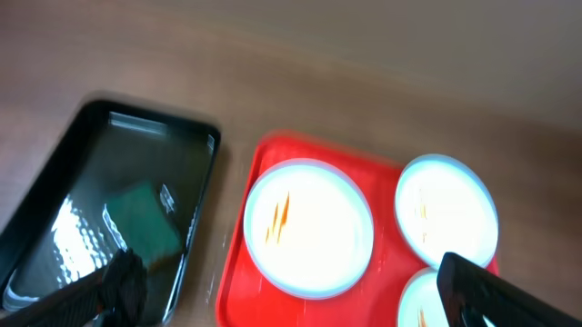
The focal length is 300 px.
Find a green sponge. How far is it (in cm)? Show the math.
Location: (148, 232)
Edge pixels: (125, 191), (161, 260)
Size in pixels = √((161 − 125)² + (260 − 191)²) = 78 px
Real size ≈ 9.4 cm
Depth = focal length × real size ÷ size in pixels = 300 × 9.4 ÷ 78 = 36.2 cm
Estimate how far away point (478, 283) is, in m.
0.074
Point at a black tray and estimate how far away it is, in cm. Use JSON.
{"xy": [128, 146], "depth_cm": 41.4}
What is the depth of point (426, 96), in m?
0.650
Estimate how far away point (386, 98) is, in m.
0.611
